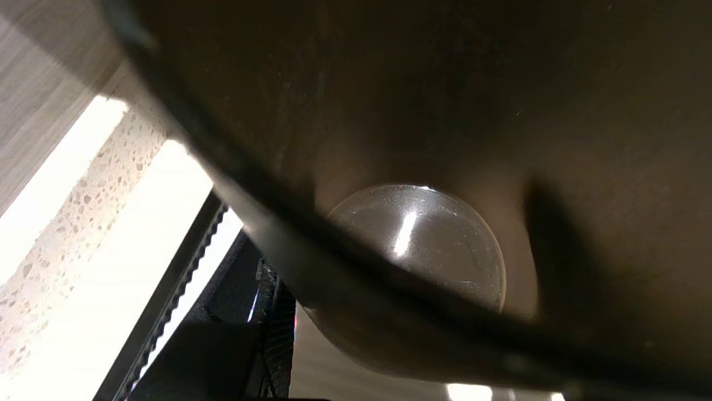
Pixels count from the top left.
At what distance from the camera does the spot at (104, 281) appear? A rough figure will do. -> 0.24 metres.
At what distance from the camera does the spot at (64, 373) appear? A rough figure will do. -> 0.21 metres.
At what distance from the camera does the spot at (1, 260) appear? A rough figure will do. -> 0.20 metres.
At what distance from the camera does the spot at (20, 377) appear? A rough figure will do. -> 0.21 metres.
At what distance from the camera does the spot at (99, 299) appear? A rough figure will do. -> 0.23 metres.
